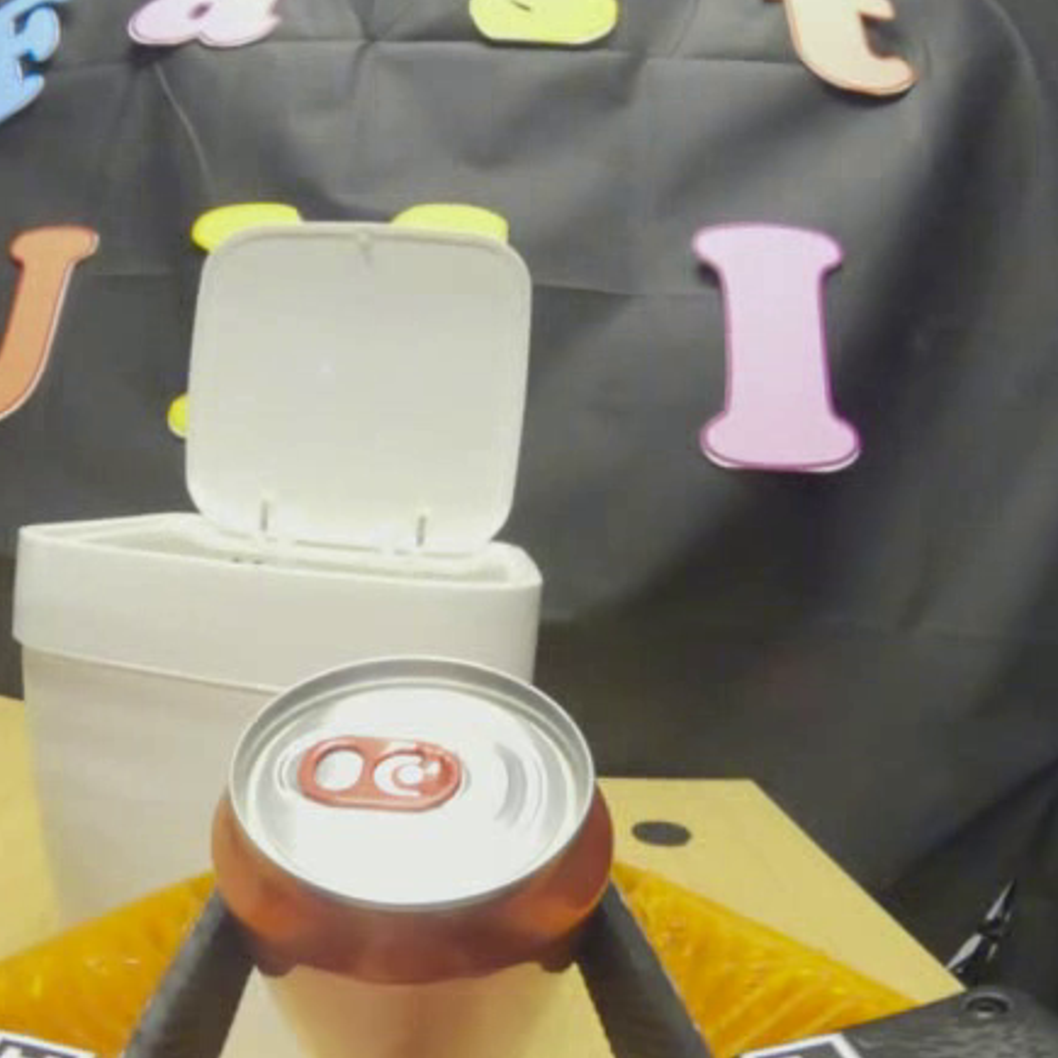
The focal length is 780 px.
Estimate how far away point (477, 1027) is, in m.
0.109
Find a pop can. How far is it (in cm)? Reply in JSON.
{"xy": [407, 833], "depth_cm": 10.6}
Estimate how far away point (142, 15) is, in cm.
80.8
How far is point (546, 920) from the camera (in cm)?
10.3
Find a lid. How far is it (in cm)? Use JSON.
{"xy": [366, 317], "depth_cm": 41.5}
